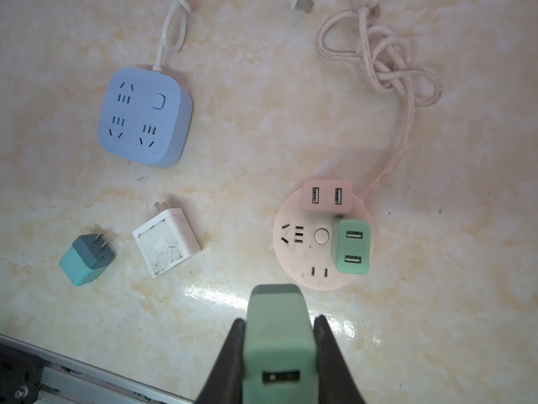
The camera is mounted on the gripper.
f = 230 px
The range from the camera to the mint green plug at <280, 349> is 7.4 centimetres.
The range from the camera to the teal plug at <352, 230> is 17.9 centimetres.
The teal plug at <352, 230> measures 2.9 centimetres across.
